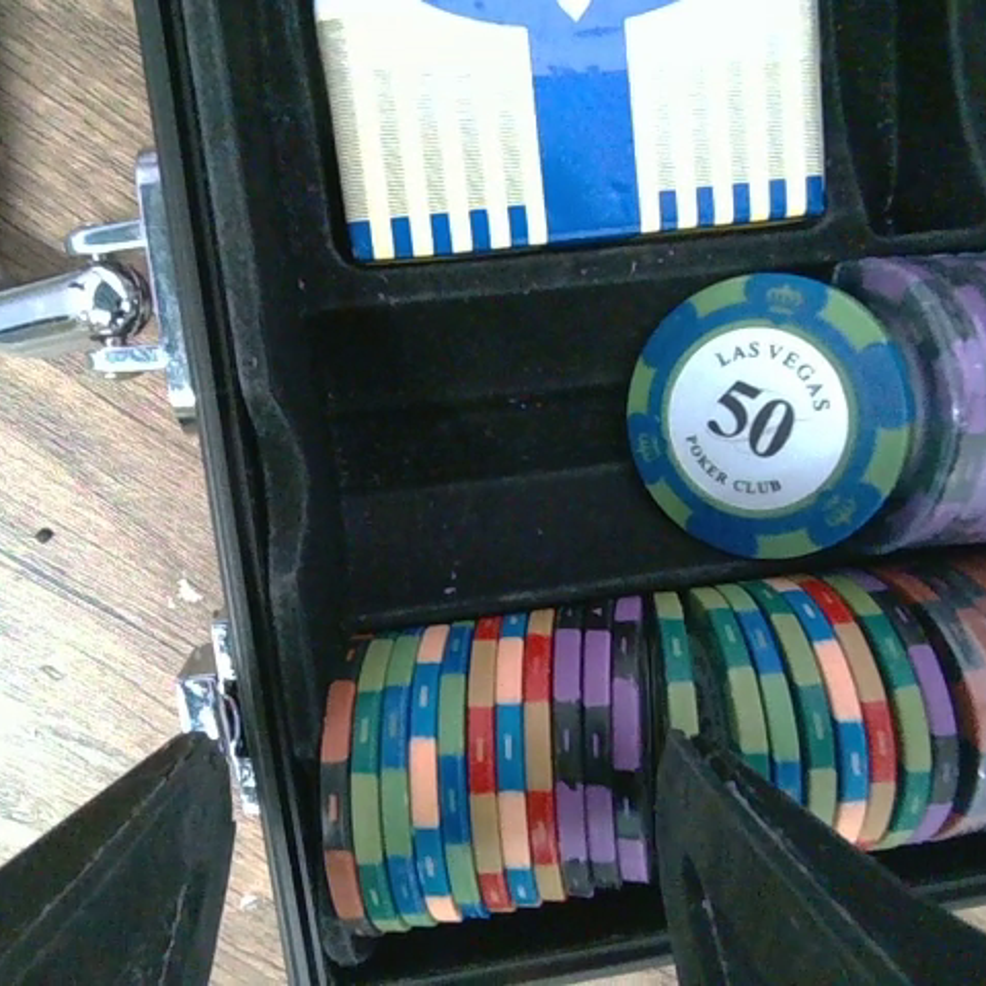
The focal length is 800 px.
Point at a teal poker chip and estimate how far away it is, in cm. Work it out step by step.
Position in the image: (773, 401)
Edge pixels: (629, 415), (913, 415)
Size in the image = 913 - 629 = 284 px
True size ≈ 3.8 cm
Depth = focal length × true size / size in the image = 800 × 3.8 / 284 = 10.7 cm
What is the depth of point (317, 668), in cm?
9.6
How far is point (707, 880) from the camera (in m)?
0.079
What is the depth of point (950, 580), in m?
0.110
